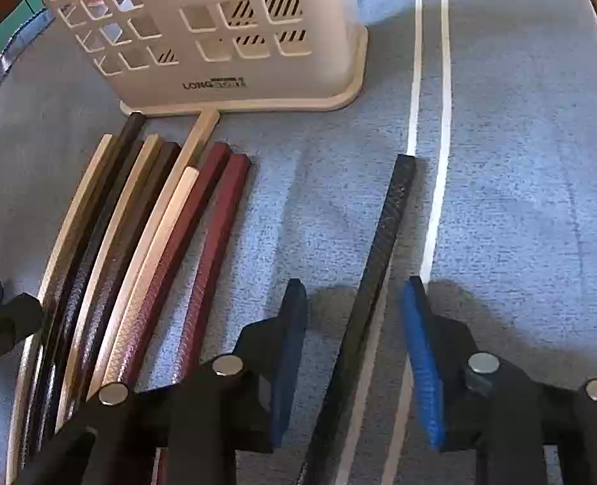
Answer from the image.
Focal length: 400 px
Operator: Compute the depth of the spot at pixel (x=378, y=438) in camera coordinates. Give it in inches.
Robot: 4.4 in.
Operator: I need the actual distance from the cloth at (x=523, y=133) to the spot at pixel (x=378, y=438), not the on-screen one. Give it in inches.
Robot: 4.8 in.
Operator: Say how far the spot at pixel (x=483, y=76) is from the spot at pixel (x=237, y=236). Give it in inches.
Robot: 4.8 in.
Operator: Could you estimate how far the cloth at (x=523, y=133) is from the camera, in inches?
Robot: 5.0 in.
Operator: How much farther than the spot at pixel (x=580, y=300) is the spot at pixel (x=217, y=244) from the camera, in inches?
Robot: 1.8 in.
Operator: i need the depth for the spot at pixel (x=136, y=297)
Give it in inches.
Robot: 5.8 in.
